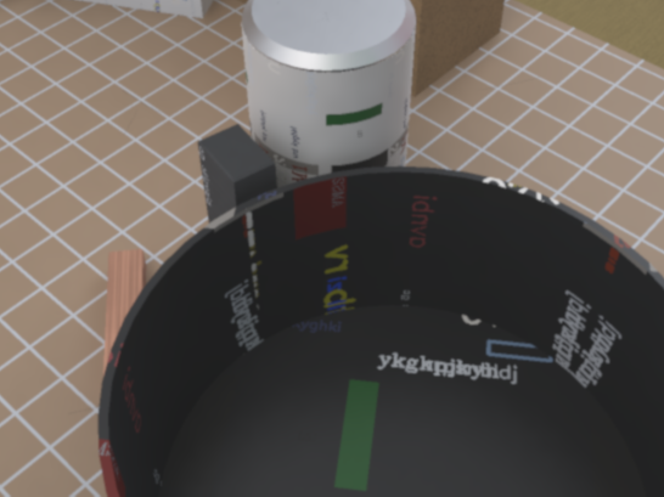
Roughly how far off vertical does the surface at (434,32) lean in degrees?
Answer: 0°
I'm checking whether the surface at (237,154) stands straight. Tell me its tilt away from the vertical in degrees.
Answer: 90°
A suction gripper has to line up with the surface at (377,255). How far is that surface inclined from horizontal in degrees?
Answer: 86°
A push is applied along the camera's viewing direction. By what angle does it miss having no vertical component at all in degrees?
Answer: 49°
